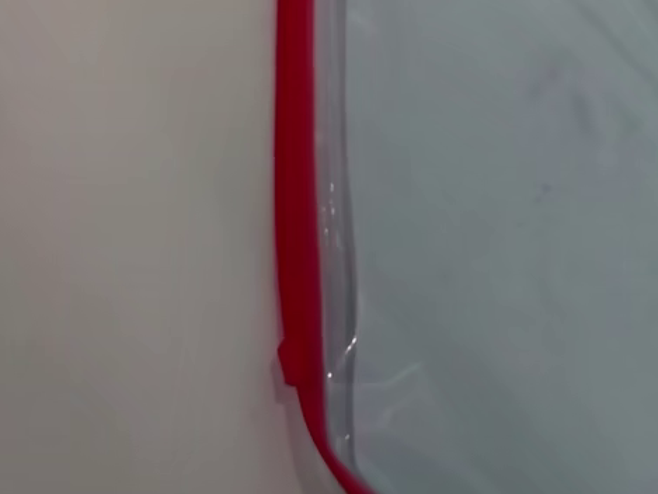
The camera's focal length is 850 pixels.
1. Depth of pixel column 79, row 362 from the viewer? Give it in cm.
Approximately 18.4 cm.
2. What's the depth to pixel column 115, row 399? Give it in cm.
I'd estimate 18.4 cm.
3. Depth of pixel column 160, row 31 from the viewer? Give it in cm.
That's 22.6 cm.
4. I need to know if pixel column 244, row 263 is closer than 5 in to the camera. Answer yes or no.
No
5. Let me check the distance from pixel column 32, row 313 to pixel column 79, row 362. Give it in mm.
I get 14 mm.
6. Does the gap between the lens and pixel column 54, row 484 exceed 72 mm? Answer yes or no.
Yes
